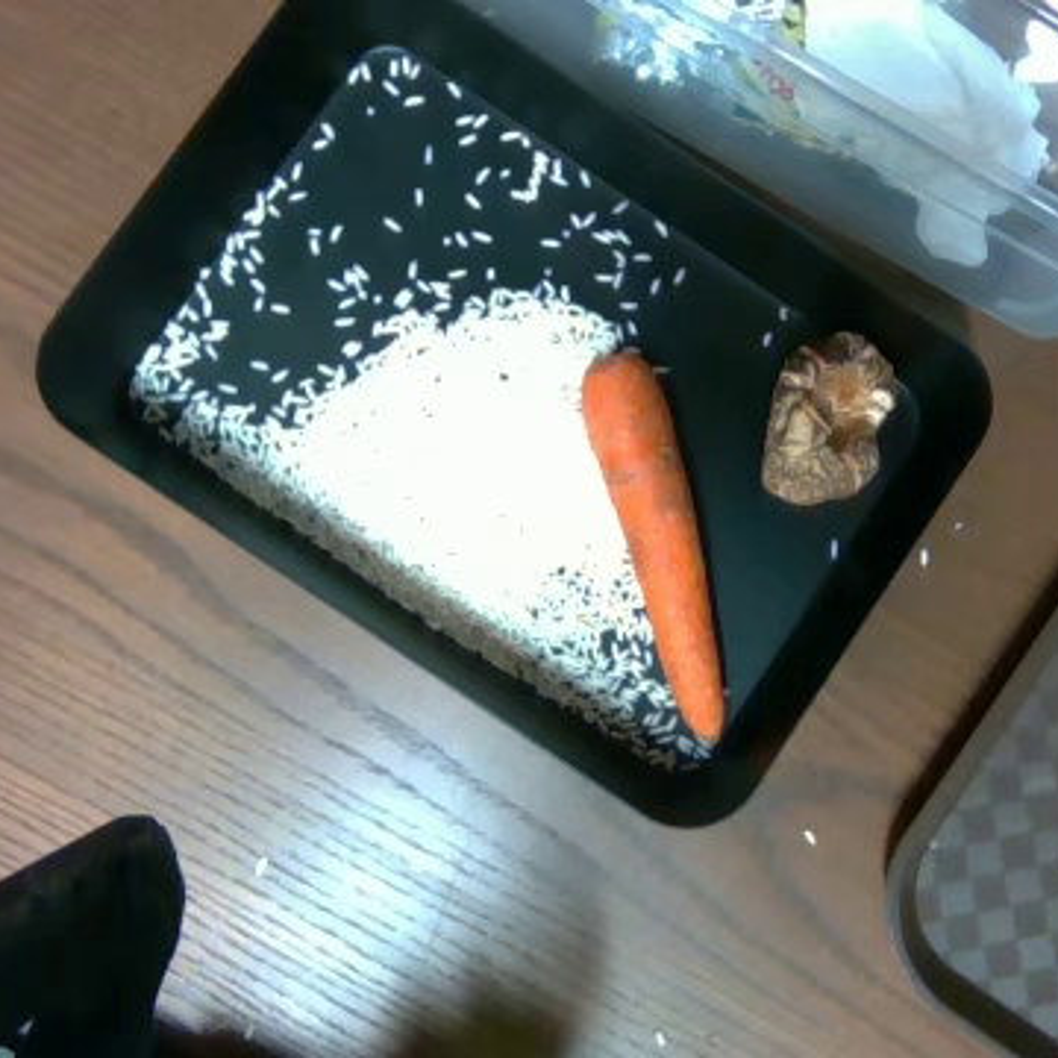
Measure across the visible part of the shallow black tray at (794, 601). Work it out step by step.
Real size ≈ 28.1 cm
Opposite edges: (174, 156), (863, 616)
Size in pixels = √((863 - 174)² + (616 - 156)²) = 828 px
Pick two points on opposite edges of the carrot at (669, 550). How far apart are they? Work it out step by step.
Real size ≈ 13.4 cm
Opposite edges: (607, 355), (725, 725)
Size in pixels = √((725 - 607)² + (725 - 355)²) = 388 px
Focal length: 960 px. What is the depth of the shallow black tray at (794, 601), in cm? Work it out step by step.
Distance from the camera = focal length · real size / size in pixels = 960 · 28.1 / 828 = 32.6 cm
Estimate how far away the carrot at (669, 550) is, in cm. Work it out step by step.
Distance from the camera = focal length · real size / size in pixels = 960 · 13.4 / 388 = 33.2 cm
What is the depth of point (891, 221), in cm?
33.9
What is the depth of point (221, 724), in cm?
34.3
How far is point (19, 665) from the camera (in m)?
0.342
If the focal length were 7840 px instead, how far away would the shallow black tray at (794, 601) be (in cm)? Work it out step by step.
Distance from the camera = focal length · real size / size in pixels = 7840 · 28.1 / 828 = 266.1 cm
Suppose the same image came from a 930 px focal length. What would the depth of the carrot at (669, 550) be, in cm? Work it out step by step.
Distance from the camera = focal length · real size / size in pixels = 930 · 13.4 / 388 = 32.1 cm
